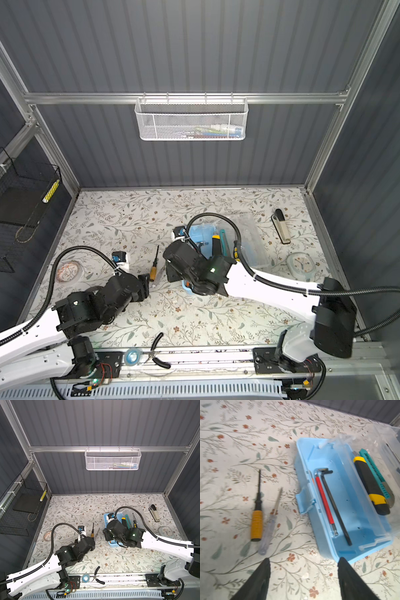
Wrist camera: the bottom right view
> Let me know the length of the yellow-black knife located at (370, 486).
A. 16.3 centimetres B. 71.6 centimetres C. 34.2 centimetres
A
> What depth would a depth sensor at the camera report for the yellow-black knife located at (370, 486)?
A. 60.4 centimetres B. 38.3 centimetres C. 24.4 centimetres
C
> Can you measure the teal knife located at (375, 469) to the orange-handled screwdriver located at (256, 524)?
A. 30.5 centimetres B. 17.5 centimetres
A
